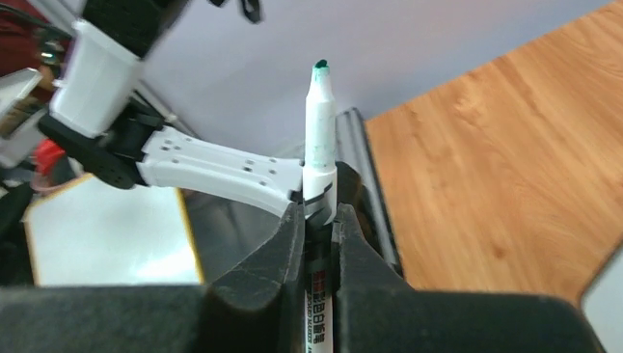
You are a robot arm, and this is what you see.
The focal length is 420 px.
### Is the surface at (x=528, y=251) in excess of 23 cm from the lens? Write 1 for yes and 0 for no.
1

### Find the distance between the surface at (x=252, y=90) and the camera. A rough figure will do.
Around 76 cm.

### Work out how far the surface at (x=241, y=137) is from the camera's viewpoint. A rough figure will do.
Around 83 cm.

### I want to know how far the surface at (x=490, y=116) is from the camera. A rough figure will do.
Around 60 cm.

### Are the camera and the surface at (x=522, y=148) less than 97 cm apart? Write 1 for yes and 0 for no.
1

